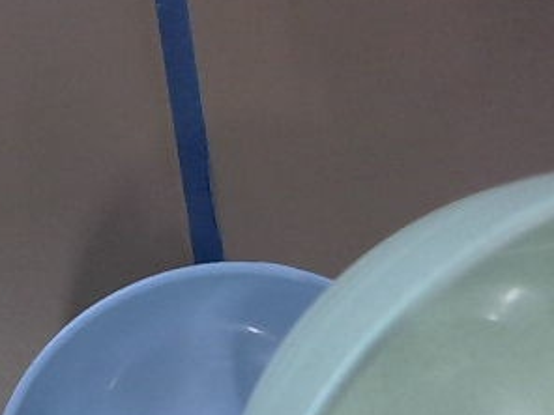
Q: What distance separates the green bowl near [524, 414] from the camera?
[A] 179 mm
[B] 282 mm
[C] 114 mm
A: A
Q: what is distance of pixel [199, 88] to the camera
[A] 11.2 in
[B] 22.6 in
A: A
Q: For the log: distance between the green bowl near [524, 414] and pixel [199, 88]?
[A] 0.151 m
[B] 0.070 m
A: A
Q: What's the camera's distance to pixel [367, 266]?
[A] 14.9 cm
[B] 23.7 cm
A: A
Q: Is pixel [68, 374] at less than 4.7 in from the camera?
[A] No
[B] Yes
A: A
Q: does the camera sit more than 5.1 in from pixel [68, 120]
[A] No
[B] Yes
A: B
